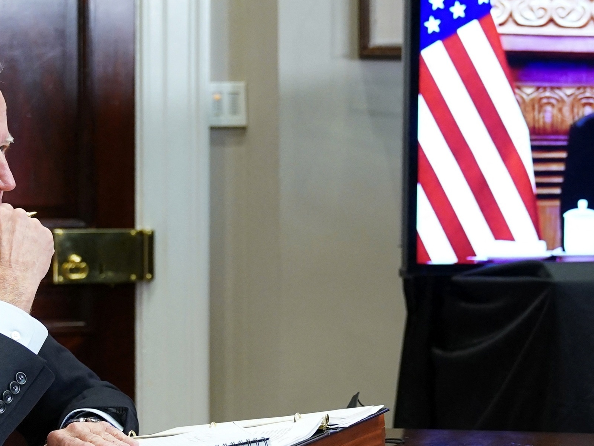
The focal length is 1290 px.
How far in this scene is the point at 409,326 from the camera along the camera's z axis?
3.15 m

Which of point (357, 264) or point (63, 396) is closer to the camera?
point (63, 396)

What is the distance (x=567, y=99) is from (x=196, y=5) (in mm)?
1047

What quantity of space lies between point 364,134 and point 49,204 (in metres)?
0.89

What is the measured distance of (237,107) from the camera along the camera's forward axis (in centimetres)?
366

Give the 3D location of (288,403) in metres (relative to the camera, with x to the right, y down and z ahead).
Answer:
(-0.02, 0.51, 3.62)

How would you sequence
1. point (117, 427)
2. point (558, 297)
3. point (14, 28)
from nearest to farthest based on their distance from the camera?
point (117, 427), point (558, 297), point (14, 28)

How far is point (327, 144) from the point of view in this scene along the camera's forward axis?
3611 millimetres

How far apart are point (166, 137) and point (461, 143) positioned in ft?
2.83

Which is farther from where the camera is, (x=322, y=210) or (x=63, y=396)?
(x=322, y=210)

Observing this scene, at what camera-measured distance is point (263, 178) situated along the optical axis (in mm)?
3635

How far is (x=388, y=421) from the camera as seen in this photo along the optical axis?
3485 millimetres

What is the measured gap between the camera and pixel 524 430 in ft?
9.85

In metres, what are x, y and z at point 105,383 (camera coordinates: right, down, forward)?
(-0.26, 0.22, 1.74)

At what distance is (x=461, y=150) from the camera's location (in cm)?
313

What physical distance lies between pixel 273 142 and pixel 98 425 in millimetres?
2215

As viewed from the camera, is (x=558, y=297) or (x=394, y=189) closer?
(x=558, y=297)

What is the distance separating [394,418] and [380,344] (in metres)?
0.48

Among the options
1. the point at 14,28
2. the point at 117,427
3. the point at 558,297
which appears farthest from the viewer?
the point at 14,28

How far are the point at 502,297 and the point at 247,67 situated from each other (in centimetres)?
111

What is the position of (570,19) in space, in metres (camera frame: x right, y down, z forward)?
(0.66, -0.49, 3.24)

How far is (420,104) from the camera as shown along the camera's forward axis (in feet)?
10.3

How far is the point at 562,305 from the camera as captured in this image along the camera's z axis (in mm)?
2861
